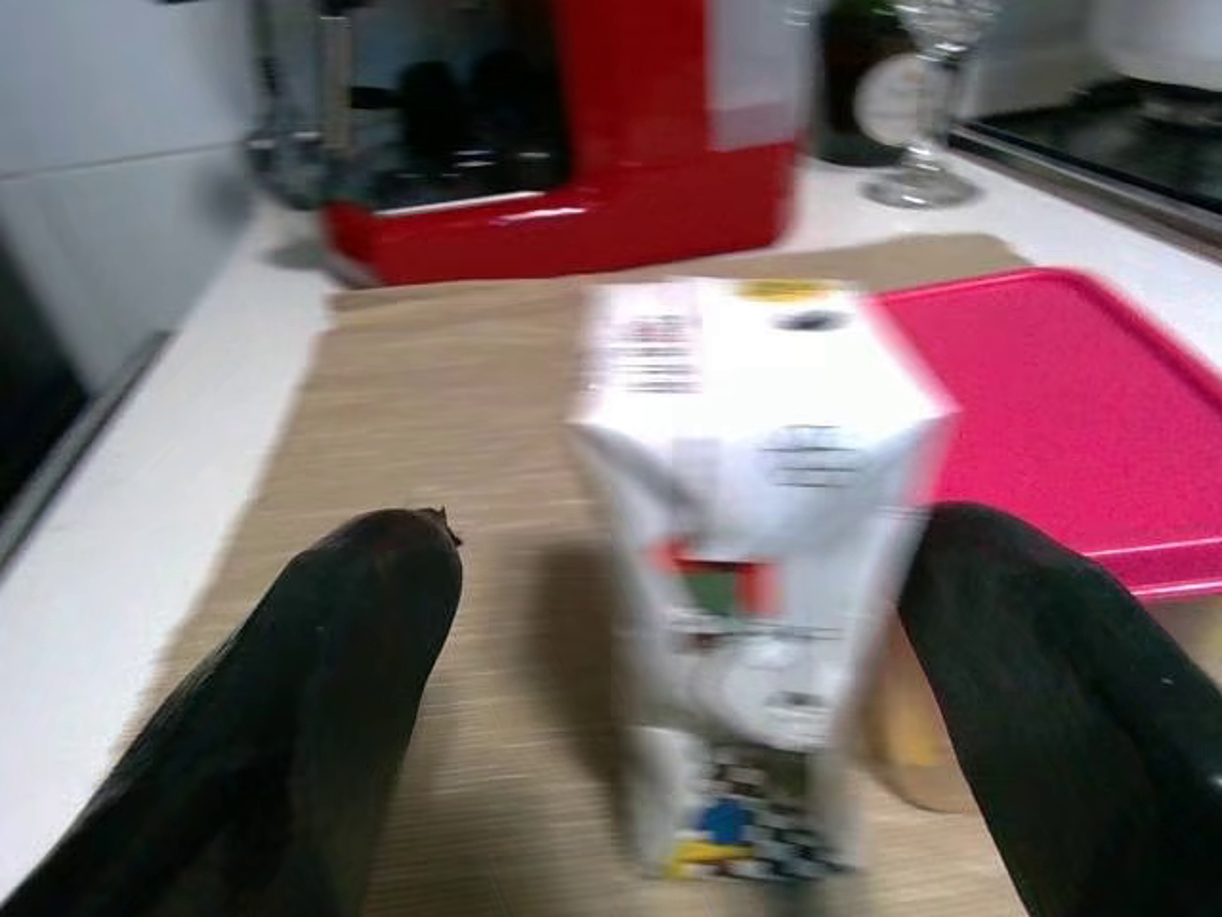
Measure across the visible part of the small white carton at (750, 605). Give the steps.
Physical size: about 10.3 cm
Opposite edges: (734, 875), (771, 280)
Size in the image = sqrt((771 - 734)^2 + (875 - 280)^2) = 596 px
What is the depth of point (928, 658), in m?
0.092
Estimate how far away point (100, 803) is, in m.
0.056
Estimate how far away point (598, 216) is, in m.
0.374
